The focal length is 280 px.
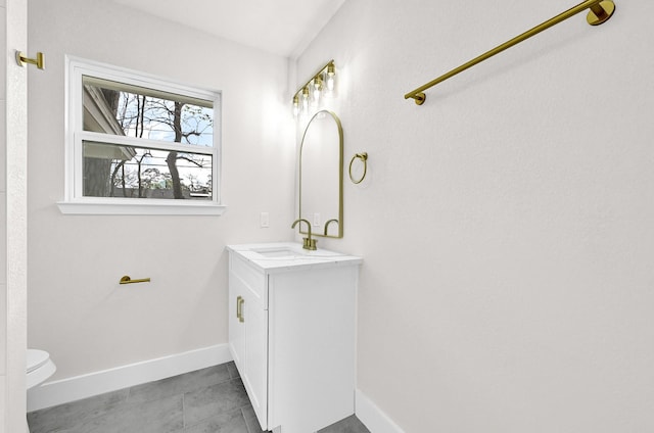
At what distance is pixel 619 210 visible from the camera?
0.67m

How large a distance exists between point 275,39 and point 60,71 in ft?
4.31

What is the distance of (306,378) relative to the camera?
4.52ft

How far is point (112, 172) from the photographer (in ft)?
5.86

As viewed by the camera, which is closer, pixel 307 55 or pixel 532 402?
pixel 532 402

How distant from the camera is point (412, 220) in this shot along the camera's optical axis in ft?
4.04

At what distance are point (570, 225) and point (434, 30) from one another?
89 cm

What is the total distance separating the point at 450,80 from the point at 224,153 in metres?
1.56

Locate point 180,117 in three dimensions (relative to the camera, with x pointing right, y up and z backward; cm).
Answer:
(-106, 71, -201)

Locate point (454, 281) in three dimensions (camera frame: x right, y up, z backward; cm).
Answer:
(48, -25, -105)

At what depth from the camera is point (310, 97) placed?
79.4 inches

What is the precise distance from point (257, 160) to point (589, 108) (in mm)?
1897

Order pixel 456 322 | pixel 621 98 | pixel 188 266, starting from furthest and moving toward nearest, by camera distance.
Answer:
pixel 188 266 > pixel 456 322 > pixel 621 98

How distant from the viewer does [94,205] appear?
1.66 m

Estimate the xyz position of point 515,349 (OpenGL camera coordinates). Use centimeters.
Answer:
(59, -42, -87)

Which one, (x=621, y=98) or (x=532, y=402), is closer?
(x=621, y=98)

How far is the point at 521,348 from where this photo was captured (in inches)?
33.7

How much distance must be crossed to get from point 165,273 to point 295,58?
6.22ft

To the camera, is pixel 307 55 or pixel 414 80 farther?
pixel 307 55

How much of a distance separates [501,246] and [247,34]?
6.90 feet

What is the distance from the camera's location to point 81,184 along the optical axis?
5.52ft

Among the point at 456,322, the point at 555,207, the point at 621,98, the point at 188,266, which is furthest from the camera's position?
the point at 188,266

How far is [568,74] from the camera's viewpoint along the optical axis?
29.6 inches
